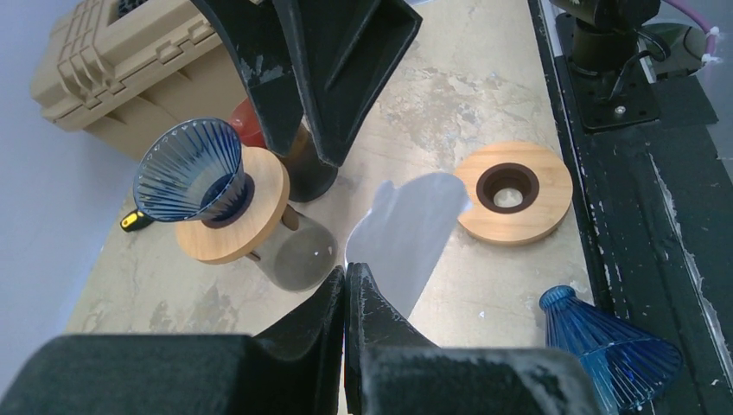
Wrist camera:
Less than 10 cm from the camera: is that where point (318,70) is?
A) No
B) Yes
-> A) No
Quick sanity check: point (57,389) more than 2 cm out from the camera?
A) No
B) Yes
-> B) Yes
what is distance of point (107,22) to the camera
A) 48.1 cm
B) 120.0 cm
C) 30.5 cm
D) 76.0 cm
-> A) 48.1 cm
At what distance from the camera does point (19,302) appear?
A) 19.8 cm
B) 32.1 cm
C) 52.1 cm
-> C) 52.1 cm
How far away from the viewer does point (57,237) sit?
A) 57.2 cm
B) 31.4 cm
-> A) 57.2 cm
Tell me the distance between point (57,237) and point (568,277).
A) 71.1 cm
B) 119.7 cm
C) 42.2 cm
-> A) 71.1 cm
